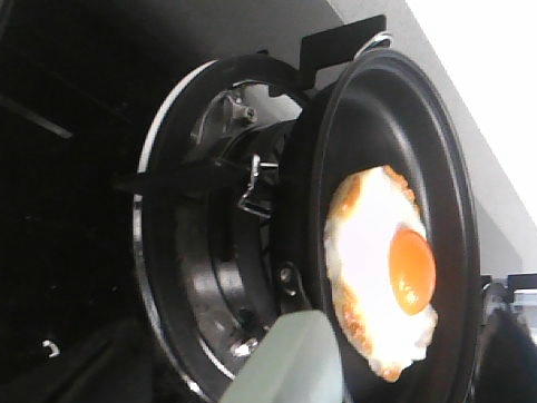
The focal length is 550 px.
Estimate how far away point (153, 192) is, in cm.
18.6
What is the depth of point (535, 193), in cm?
84.5
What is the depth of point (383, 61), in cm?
22.7
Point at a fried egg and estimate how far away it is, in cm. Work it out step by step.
Position in the image: (384, 271)
Edges: (360, 171), (402, 372)
Size in pixels = sqrt((402 - 360)^2 + (372 - 171)^2) = 205 px
Physical size ≈ 9.4 cm
Depth = focal length * physical size / size in pixels = 550 * 9.4 / 205 = 25.2 cm
